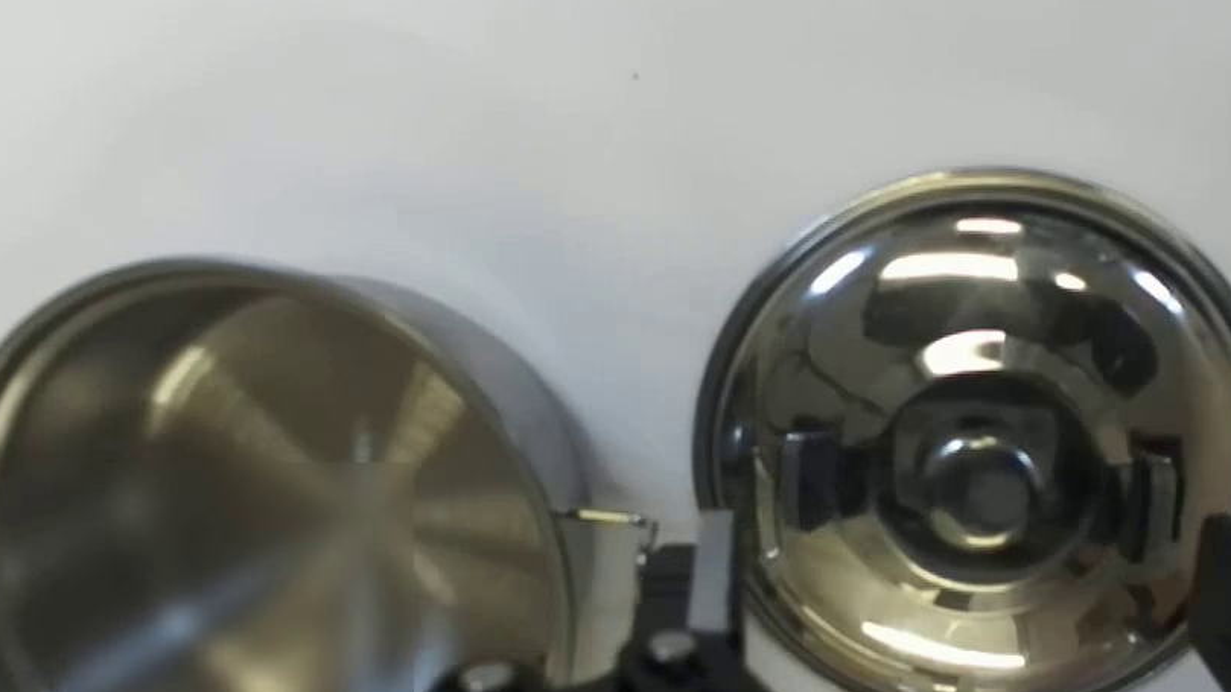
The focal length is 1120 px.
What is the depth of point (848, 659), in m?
0.194
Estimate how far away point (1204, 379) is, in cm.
17.6
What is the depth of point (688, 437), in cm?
19.7
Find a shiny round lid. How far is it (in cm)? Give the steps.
Location: (988, 417)
Opposite edges: (833, 679), (1132, 202)
Size in the image = sqrt((1132 - 833)^2 + (679 - 202)^2) = 563 px
Physical size: about 9.3 cm
Depth = focal length * physical size / size in the image = 1120 * 9.3 / 563 = 18.5 cm
